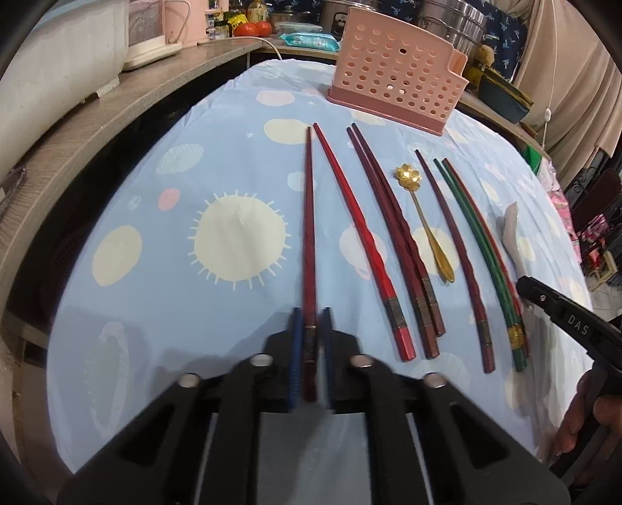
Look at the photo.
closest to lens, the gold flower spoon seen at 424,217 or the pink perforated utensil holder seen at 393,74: gold flower spoon
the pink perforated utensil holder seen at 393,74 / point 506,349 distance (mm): 325
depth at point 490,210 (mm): 215
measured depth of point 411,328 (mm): 131
